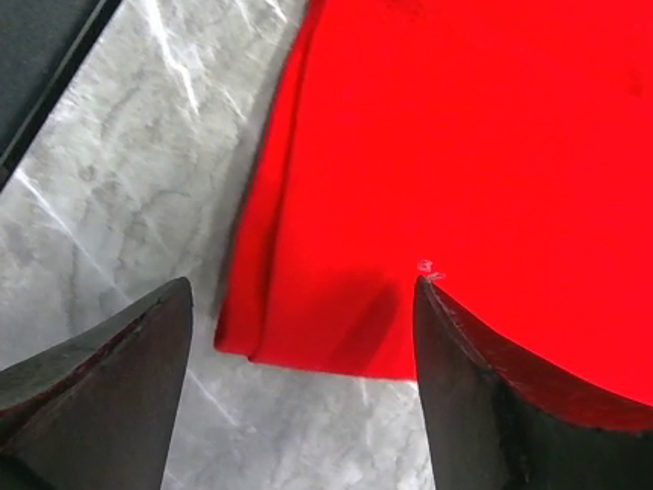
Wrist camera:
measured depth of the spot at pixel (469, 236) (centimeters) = 17.1
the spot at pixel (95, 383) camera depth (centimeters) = 8.9
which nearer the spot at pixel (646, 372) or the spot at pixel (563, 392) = spot at pixel (563, 392)
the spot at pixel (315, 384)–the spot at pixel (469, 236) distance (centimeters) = 6.3
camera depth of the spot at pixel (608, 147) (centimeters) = 17.4
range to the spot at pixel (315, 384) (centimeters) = 17.9
